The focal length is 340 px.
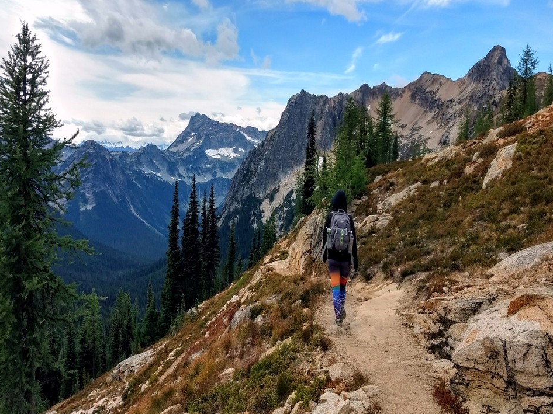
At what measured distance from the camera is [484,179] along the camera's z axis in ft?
68.8

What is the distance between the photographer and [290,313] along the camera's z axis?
541 inches

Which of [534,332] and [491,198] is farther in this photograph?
[491,198]

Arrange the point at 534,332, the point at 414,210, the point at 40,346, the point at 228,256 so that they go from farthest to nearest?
1. the point at 228,256
2. the point at 414,210
3. the point at 40,346
4. the point at 534,332

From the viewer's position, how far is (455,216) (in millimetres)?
17742

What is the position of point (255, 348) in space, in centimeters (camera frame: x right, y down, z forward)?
(-76, 492, 1226)

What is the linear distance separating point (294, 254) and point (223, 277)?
5326 centimetres

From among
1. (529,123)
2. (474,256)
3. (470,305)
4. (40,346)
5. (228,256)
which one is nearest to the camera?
(470,305)

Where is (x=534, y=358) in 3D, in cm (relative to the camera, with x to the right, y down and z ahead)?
(431, 253, 608)

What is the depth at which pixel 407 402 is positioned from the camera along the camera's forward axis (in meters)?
7.06

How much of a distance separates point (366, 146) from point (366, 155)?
2.14m

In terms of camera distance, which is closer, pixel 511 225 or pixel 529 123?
pixel 511 225

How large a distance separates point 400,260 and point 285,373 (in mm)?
9101

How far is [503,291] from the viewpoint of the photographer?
9.03 meters

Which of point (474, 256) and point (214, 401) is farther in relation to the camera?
point (474, 256)

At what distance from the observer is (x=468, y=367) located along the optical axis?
275 inches

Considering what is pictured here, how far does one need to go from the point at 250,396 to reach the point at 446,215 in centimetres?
1459

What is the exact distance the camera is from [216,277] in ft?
240

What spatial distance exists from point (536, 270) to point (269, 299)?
1161cm

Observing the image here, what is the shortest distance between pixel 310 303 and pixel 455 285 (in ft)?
17.5

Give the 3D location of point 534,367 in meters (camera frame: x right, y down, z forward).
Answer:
(4.28, 2.65, 6.03)

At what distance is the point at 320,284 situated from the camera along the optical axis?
50.6ft

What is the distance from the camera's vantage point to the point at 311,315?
12490mm
